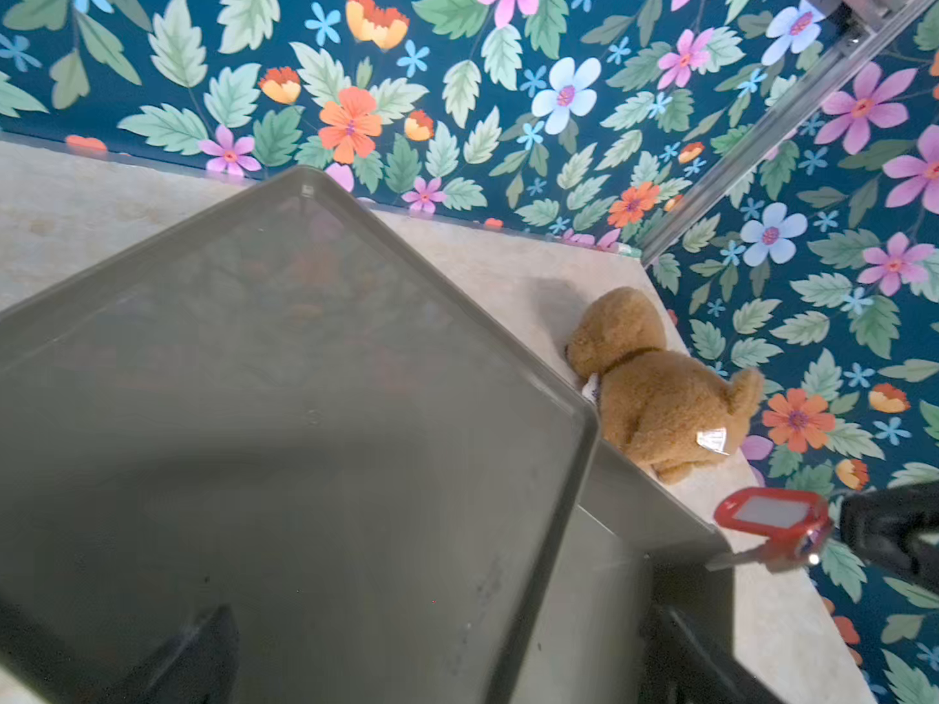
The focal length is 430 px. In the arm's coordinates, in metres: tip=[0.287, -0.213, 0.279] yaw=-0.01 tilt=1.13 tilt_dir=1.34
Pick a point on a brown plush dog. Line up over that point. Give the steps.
Brown plush dog: at (660, 397)
Going straight down, the gripper lands at: (369, 654)
Gap right in the image ~ 0.330 m
Gap up in the image ~ 0.243 m
Image right, in the arm's axes = (cos(yaw), sin(yaw)) = (cos(-0.01), sin(-0.01)) = (1.000, -0.010)
Image up, in the arm's axes = (-sin(yaw), cos(yaw)) = (0.010, 1.000)
Move = gap right * image right + gap up * image up = 0.330 * (1.000, -0.010) + 0.243 * (0.010, 1.000) = (0.332, 0.240) m
Goal = tip + move = (0.287, -0.213) + (0.332, 0.240) = (0.619, 0.027) m
Length of the move = sqrt(0.332**2 + 0.240**2) = 0.410 m
Lined up to begin with (within 0.02 m)? 0.410 >= 0.02, so no
